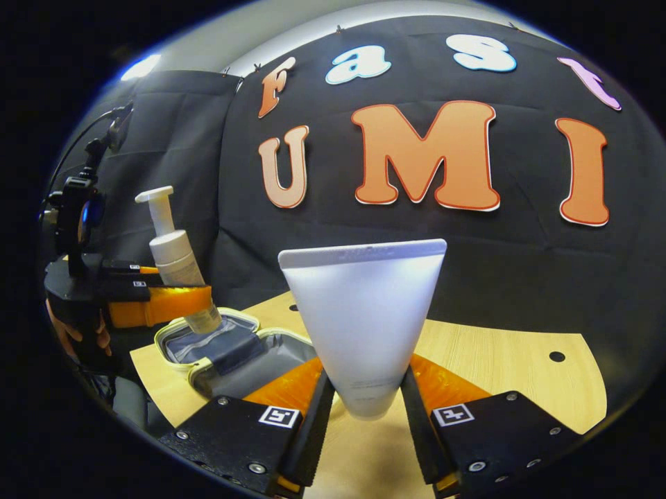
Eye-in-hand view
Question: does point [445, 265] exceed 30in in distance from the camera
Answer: Nope.

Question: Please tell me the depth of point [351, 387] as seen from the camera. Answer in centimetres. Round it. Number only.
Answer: 10

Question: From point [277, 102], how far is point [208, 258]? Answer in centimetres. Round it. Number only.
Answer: 83

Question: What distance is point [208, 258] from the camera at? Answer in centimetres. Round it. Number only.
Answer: 96

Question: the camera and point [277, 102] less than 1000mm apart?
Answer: Yep.

